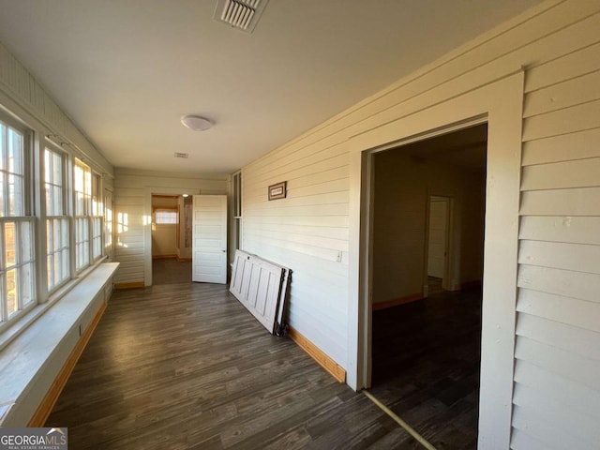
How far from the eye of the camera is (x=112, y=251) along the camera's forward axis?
5.02 metres

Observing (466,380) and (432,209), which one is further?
(432,209)

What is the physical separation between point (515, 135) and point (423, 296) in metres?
4.22

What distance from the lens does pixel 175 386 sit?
7.33 ft

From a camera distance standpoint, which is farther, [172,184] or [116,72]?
[172,184]

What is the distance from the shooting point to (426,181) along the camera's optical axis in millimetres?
4676

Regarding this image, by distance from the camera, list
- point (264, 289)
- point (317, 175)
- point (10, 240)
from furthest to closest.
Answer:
point (264, 289) > point (317, 175) > point (10, 240)

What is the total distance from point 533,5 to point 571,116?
22.1 inches

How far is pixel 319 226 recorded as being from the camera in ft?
8.89

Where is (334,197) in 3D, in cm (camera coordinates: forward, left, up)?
(246, -34, 28)

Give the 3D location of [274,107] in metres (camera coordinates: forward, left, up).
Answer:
(2.26, 0.24, 1.08)

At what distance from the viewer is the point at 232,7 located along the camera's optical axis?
1.17 meters

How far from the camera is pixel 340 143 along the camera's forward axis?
2379 mm

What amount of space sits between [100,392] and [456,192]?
6.18 meters

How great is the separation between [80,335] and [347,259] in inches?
123

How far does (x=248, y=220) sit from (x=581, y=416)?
177 inches

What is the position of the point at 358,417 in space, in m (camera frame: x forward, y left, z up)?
(1.92, -0.46, -1.50)

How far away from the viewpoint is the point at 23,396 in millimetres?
1237

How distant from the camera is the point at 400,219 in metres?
4.39

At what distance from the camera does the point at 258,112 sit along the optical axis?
2357 millimetres

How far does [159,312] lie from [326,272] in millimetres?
2992

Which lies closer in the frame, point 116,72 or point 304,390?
point 116,72

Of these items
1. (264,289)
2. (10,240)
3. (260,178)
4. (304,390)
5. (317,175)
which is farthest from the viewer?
(260,178)
